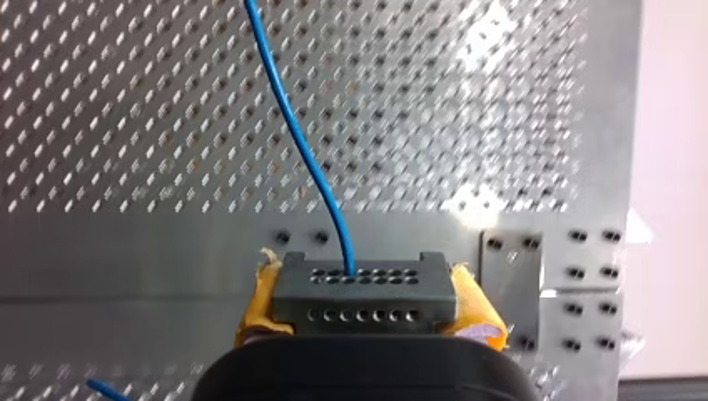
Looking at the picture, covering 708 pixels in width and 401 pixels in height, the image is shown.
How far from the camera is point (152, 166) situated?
38.1cm

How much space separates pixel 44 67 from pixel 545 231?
0.41 m

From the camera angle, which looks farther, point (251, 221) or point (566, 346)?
point (566, 346)

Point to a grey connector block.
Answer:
(363, 284)

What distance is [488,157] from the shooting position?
406mm

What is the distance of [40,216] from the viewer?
0.38 m

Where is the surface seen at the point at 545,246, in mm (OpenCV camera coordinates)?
(156, 26, 417)

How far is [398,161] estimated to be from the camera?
1.309ft

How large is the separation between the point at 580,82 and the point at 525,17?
69 millimetres

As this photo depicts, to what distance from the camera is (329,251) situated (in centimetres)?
40.0

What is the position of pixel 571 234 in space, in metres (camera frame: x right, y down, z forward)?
(0.179, 0.017, 0.418)

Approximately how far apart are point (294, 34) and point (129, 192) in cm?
17.3

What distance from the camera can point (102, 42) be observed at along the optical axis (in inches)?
14.56

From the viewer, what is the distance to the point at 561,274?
421 millimetres

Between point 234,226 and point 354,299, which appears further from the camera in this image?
point 234,226

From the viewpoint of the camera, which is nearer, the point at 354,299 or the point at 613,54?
the point at 354,299

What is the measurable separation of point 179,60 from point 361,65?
0.14 metres

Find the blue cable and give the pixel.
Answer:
(289, 117)

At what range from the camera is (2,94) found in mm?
367
